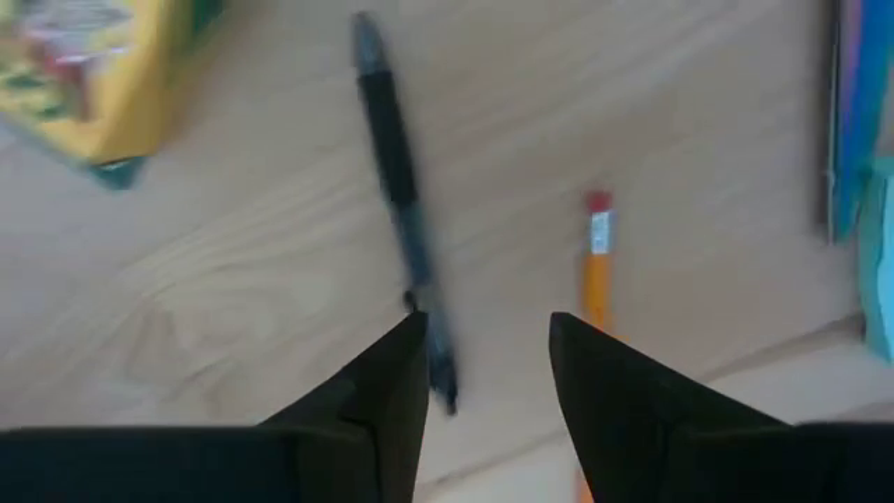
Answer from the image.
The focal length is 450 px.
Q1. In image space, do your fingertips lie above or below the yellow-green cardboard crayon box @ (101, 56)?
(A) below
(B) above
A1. (A) below

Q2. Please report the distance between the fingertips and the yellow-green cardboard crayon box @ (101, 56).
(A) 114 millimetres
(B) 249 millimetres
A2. (A) 114 millimetres

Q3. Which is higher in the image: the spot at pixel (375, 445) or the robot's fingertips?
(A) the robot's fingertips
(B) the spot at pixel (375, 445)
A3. (A) the robot's fingertips

